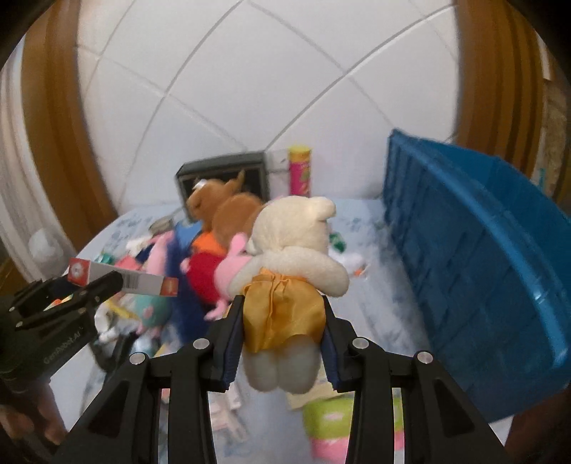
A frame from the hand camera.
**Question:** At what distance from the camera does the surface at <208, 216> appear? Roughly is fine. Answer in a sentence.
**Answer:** Looking through the camera, the surface at <208, 216> is about 45cm away.

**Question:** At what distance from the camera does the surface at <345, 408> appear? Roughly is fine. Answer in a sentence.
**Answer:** Looking through the camera, the surface at <345, 408> is about 25cm away.

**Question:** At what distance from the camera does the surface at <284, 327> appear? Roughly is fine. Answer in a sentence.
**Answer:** Looking through the camera, the surface at <284, 327> is about 9cm away.

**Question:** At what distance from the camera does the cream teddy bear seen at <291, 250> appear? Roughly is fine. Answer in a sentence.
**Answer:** Looking through the camera, the cream teddy bear seen at <291, 250> is about 11cm away.

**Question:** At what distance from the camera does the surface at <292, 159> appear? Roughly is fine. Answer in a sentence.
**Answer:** Looking through the camera, the surface at <292, 159> is about 60cm away.

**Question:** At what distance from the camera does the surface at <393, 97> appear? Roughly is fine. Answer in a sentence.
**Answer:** Looking through the camera, the surface at <393, 97> is about 53cm away.

